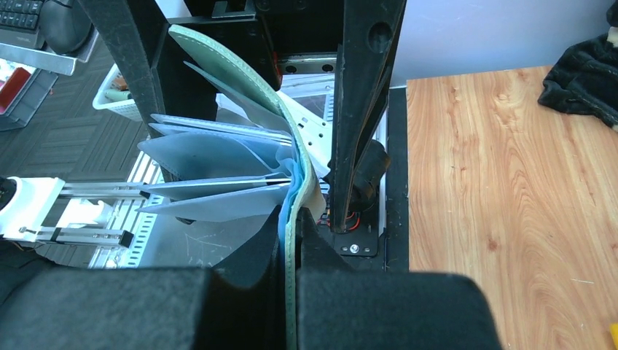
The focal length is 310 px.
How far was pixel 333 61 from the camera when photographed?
15.8 cm

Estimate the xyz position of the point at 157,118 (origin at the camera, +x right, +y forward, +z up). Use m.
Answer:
(-0.060, 0.125, 0.022)

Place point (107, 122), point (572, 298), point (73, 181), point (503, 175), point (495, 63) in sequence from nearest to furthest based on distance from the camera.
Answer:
point (572, 298) → point (503, 175) → point (495, 63) → point (73, 181) → point (107, 122)

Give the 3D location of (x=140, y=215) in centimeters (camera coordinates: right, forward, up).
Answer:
(-35.5, 66.8, -9.0)

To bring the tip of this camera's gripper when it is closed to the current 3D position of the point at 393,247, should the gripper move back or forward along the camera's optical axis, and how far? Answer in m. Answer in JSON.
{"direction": "forward", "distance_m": 0.348}

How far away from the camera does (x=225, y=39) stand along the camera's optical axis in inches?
5.60

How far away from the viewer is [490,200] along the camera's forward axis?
1.574ft

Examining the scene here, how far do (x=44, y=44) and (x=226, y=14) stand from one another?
408 millimetres

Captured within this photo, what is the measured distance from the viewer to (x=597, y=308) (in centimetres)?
38.1

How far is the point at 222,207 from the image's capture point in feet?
0.405

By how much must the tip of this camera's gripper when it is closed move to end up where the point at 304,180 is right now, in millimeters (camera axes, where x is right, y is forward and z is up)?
(5, -42, 17)

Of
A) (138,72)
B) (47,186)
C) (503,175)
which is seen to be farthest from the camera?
(47,186)

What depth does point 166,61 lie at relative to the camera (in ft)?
0.403

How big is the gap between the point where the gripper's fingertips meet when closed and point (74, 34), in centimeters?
38.8

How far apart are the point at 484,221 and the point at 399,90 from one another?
12.44 inches

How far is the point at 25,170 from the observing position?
2328 millimetres

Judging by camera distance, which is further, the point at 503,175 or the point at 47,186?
the point at 47,186

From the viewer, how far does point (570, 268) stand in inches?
16.03

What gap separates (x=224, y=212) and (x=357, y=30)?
8.5cm

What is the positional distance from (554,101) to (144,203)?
801 millimetres

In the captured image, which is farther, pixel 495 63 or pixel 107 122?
pixel 107 122

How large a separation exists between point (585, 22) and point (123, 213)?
3.073 feet

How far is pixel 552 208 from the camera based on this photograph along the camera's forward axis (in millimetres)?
449

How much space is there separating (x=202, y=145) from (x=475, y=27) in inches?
24.00

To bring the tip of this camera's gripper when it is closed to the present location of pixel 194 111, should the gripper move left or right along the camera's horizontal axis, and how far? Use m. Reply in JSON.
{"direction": "left", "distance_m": 0.046}

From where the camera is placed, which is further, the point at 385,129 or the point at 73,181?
the point at 73,181

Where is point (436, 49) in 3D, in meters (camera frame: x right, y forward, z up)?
(0.256, 0.610, 0.241)
